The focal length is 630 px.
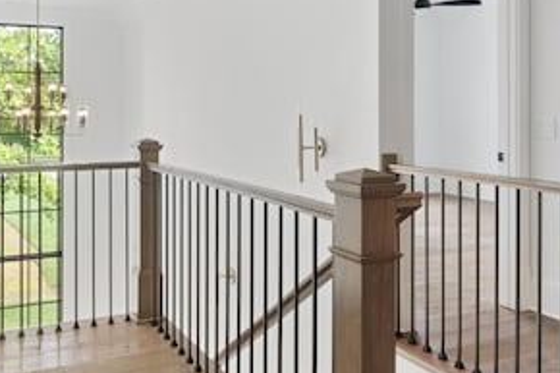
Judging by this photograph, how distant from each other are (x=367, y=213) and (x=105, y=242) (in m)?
6.49

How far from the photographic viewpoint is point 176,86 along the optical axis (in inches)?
240

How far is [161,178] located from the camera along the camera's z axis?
3465mm

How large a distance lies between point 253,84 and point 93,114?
11.8 feet

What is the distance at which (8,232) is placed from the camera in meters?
7.85

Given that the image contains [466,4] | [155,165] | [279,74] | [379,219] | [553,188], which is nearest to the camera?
[379,219]

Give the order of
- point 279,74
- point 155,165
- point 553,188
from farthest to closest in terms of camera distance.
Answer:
point 279,74
point 155,165
point 553,188

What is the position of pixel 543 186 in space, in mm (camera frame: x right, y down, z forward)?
(974, -7, 2530)

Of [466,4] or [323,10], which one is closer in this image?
[323,10]

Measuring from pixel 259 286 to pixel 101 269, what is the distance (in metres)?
3.70

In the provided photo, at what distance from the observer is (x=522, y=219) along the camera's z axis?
12.7ft

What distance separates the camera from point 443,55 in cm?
817

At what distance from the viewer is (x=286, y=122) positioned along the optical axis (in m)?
4.31

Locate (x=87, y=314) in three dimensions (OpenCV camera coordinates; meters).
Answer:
(-2.48, 1.63, 7.86)

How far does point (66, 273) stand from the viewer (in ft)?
24.7

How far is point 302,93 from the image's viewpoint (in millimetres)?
4113

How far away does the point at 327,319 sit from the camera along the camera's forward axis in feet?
12.9

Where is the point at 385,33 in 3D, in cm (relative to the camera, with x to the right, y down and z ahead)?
(54, -81, 336)

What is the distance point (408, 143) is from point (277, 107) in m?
1.22

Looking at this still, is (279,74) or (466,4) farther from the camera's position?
(466,4)

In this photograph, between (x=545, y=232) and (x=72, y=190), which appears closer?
(x=545, y=232)

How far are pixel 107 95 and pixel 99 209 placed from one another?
57.3 inches

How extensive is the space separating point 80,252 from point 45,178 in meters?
1.24
